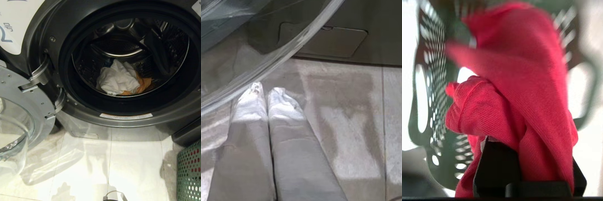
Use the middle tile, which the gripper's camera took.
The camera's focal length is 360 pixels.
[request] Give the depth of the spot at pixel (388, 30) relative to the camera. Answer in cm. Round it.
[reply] about 74 centimetres
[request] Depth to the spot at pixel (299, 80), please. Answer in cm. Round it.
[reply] about 84 centimetres
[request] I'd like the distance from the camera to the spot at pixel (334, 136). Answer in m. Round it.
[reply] about 0.80 metres
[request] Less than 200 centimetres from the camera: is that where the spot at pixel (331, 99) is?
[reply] yes
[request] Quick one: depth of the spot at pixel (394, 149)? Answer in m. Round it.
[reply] about 0.82 metres
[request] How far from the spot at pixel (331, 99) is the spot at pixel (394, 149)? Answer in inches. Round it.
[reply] about 7 inches
